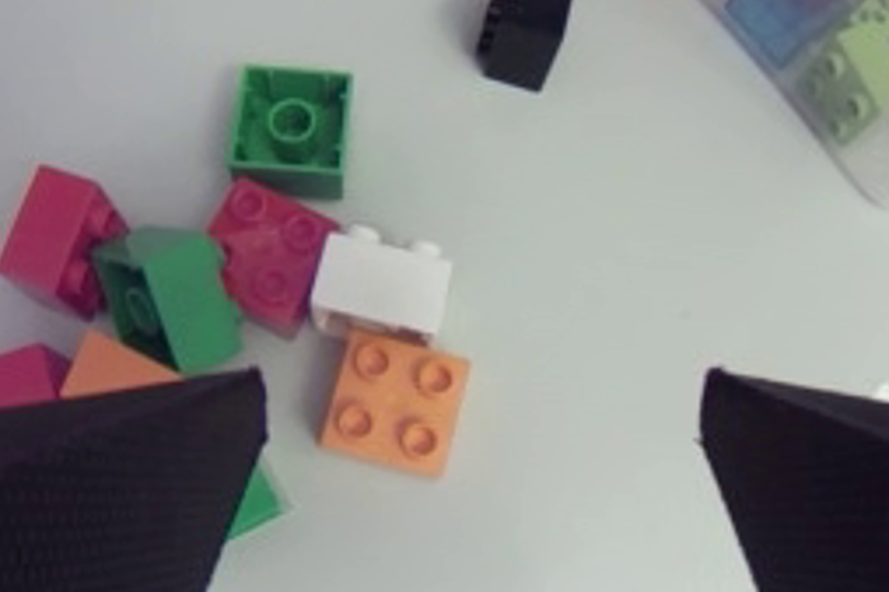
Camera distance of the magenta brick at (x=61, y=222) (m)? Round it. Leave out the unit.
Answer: 0.18
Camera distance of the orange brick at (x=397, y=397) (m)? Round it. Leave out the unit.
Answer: 0.19
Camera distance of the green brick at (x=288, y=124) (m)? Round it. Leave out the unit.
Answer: 0.22
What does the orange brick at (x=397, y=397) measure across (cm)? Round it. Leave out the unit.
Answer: 3
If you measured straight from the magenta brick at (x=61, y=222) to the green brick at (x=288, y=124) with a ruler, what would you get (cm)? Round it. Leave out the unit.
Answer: 7
